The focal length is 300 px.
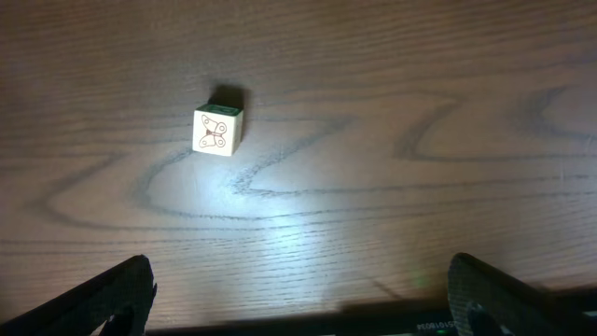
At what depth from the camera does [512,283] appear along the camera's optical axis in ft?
0.235

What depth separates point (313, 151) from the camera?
25.1 cm

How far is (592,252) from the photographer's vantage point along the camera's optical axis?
0.901 ft

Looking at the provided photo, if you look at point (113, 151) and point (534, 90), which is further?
point (113, 151)

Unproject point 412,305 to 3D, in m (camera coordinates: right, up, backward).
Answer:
(0.119, -0.141, -0.304)

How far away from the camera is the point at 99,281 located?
7.4 cm

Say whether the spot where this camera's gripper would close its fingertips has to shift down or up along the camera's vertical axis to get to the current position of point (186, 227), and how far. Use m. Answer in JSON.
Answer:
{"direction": "down", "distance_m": 0.022}

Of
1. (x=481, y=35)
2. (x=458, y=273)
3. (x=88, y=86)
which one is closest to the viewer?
(x=458, y=273)

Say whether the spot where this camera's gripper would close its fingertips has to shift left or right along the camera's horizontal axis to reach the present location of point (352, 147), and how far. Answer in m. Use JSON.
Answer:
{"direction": "right", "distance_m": 0.046}

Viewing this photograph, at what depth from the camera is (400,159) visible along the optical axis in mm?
250

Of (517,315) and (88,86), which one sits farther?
(88,86)

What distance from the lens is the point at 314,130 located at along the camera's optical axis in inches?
9.61

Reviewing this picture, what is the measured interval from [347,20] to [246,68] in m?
0.081

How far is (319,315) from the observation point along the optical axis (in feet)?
1.027

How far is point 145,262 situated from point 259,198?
0.176 metres

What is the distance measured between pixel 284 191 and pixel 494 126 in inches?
7.01

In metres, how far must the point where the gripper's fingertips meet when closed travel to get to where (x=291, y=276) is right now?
0.215

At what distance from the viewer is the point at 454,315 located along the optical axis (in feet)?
0.299

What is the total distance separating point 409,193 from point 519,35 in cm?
14.0

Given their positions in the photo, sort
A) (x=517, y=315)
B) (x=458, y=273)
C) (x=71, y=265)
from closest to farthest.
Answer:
1. (x=517, y=315)
2. (x=458, y=273)
3. (x=71, y=265)

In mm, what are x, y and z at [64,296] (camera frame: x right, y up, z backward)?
(-52, -29, -67)

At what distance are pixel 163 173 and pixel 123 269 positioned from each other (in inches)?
7.65

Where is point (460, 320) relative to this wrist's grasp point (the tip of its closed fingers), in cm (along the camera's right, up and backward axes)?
(4.8, -1.0, 0.7)

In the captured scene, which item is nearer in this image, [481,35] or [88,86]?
[481,35]

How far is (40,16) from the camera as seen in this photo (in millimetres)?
221

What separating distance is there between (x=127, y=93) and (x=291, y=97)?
131mm

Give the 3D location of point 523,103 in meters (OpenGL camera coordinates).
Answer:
(0.175, 0.049, -0.230)
